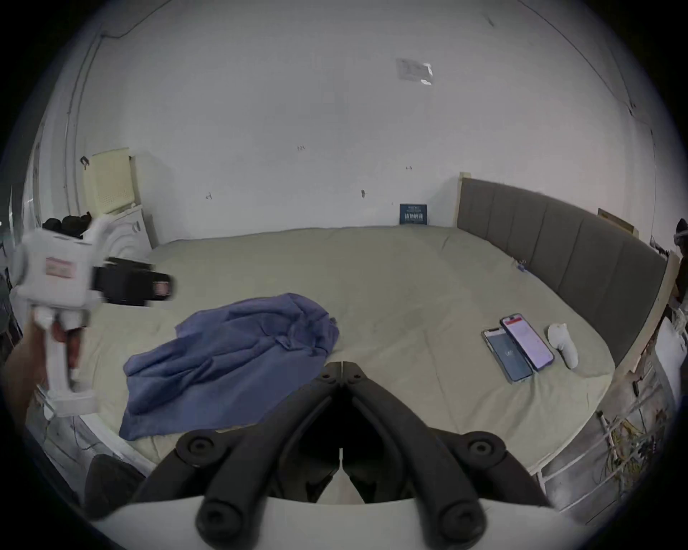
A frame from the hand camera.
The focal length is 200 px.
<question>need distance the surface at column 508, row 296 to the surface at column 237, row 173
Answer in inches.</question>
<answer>Close to 54.9 inches.</answer>
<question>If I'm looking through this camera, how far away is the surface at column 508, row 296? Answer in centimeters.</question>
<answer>Roughly 45.9 centimeters from the viewpoint.</answer>
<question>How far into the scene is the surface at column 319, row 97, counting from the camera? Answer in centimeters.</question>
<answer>82.2 centimeters, roughly.</answer>
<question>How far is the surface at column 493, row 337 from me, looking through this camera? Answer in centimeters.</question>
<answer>Its depth is about 35.9 centimeters.</answer>
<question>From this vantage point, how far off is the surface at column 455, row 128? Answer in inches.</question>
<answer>Around 35.3 inches.</answer>
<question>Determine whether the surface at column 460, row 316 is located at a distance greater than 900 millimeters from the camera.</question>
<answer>No.</answer>
